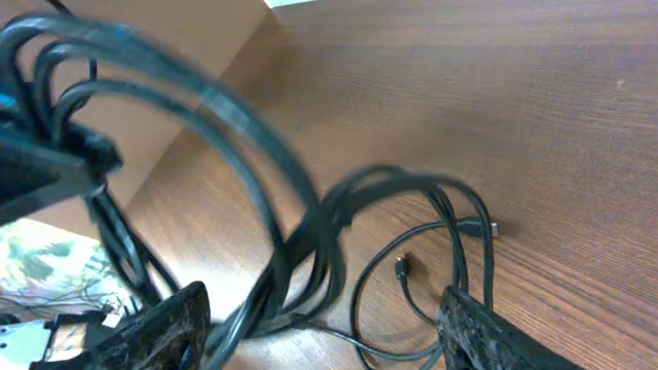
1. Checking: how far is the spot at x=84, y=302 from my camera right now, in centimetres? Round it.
Approximately 227 centimetres.
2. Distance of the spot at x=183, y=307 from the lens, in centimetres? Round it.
About 8 centimetres from the camera.
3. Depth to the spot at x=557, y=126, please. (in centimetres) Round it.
About 34 centimetres.
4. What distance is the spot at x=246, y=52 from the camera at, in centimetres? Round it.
Close to 94 centimetres.
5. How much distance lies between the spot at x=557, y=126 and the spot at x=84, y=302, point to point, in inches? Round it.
Around 112 inches, point to point.
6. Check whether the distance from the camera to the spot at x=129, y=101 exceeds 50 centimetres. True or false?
true
